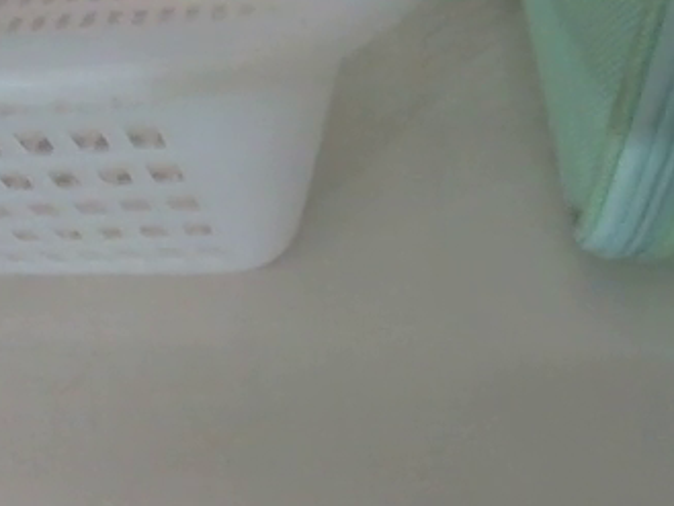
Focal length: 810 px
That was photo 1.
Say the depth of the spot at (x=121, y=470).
18.5 cm
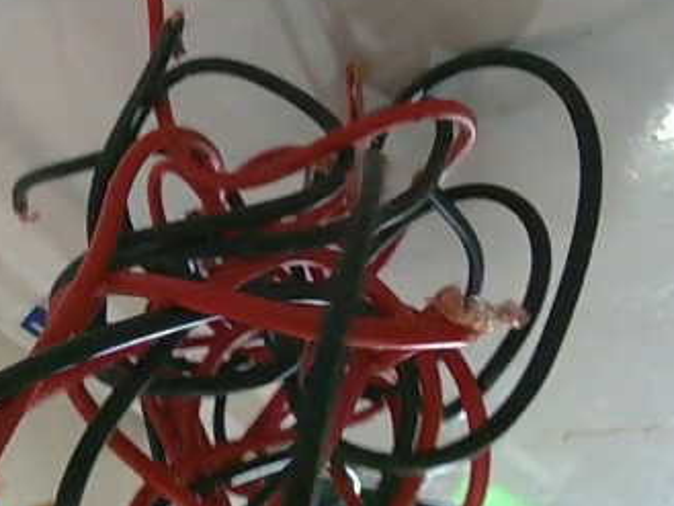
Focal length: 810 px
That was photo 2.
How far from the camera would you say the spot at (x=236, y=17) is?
17.4 cm
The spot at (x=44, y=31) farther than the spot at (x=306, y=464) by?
14.5 cm
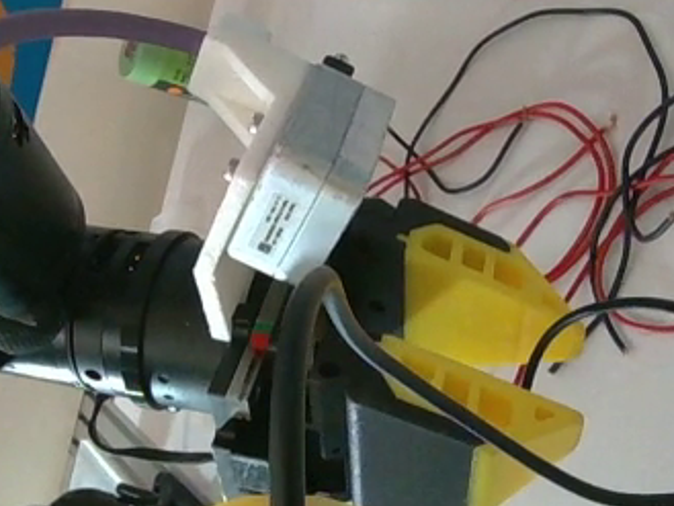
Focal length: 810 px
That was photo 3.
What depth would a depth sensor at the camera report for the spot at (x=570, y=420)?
22.7 cm
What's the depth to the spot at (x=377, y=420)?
20.8 cm
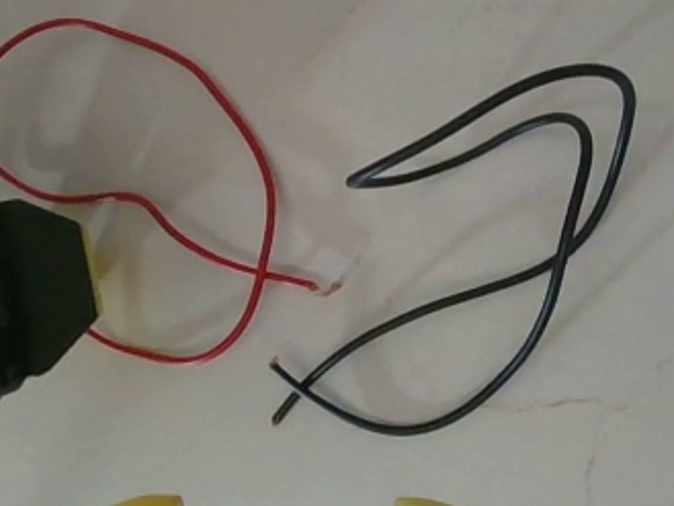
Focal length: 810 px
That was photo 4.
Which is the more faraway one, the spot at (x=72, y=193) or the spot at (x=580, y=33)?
the spot at (x=72, y=193)
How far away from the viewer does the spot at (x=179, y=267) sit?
30.9 cm
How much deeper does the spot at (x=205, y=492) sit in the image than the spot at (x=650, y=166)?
4.8 cm
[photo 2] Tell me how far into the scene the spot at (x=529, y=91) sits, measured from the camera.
14.6 cm
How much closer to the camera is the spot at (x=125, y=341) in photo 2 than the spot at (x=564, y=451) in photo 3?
12.5 cm
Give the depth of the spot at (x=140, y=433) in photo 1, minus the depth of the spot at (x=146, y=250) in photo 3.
-6.2 cm
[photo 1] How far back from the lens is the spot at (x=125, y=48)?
11.5 cm
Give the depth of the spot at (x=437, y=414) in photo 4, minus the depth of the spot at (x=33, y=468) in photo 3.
-60.7 cm
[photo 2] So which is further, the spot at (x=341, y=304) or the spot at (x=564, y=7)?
the spot at (x=564, y=7)
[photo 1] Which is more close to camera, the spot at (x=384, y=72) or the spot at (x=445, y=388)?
the spot at (x=445, y=388)
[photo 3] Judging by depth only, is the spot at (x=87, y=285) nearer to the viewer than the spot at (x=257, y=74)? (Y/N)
N
